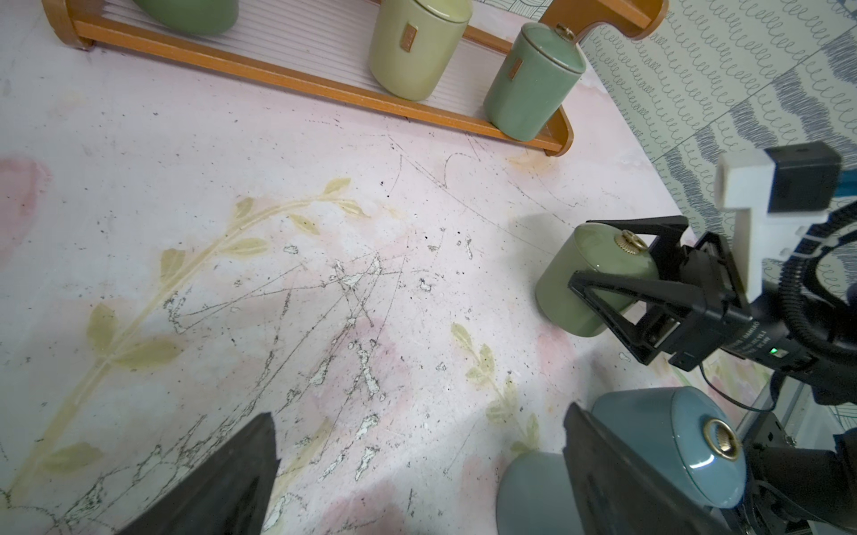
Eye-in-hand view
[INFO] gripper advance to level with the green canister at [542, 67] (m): 0.285
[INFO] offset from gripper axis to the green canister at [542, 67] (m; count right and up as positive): (0.120, 0.113)
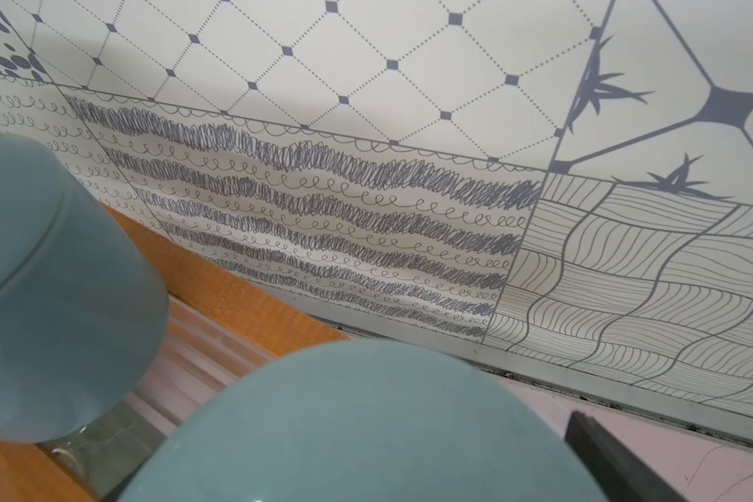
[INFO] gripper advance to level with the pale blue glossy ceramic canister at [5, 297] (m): 0.016
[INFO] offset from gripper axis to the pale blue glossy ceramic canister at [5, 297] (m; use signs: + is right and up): (-0.096, 0.029)
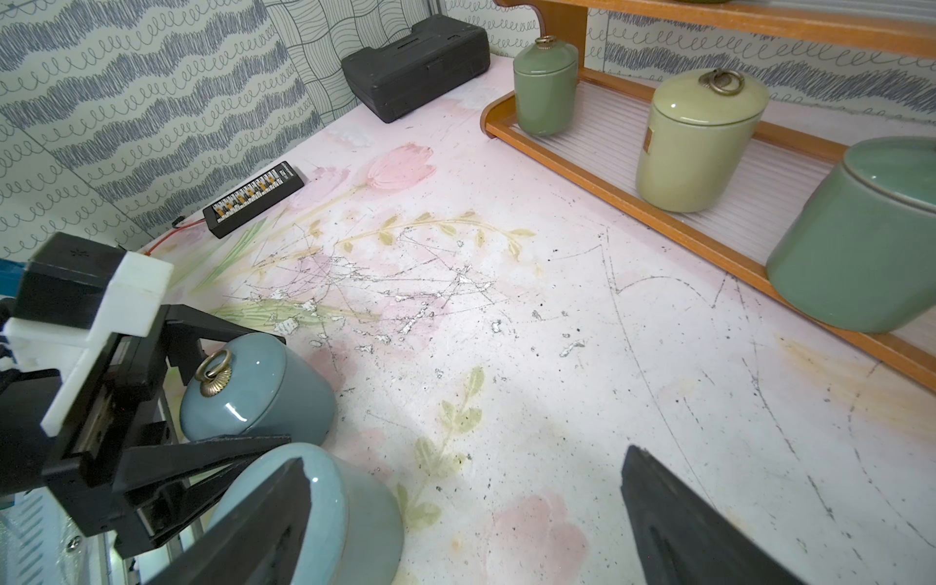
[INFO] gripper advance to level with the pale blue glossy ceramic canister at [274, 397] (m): 0.099
